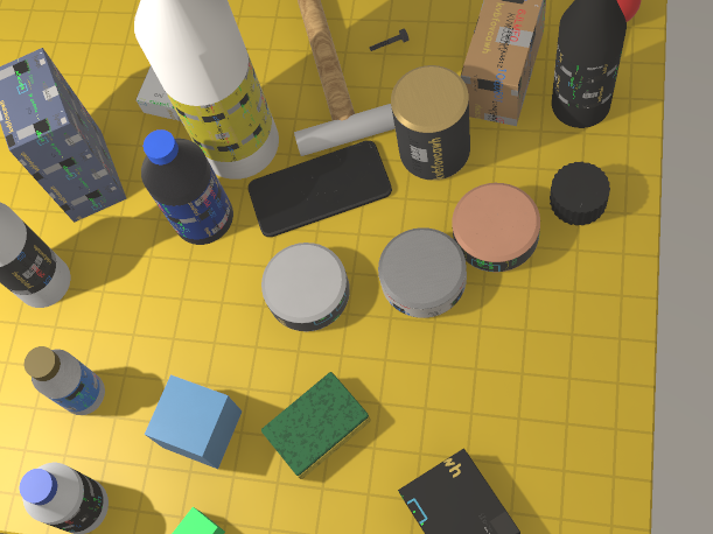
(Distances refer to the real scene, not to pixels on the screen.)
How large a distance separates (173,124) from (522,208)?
0.400 m

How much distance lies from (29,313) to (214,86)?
33.3 centimetres

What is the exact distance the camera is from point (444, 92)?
3.257 ft

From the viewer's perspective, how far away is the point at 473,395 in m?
0.993

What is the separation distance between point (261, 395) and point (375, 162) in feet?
0.890

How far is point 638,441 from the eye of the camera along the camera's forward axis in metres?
0.960

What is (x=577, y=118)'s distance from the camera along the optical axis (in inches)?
42.01

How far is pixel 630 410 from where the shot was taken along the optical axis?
0.971 m

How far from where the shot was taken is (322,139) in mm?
1089

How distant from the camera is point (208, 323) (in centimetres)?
105.3

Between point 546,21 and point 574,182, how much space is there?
21.3 centimetres

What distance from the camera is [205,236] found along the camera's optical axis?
1.068 metres

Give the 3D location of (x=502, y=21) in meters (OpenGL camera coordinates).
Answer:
(0.146, 0.247, -1.050)

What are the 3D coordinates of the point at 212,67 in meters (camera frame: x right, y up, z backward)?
(-0.128, 0.179, -0.919)

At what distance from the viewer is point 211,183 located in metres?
1.010

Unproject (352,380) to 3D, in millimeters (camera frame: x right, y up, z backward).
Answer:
(-4, -111, -1012)

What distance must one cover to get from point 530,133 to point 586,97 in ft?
0.264

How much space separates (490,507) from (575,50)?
0.421 metres
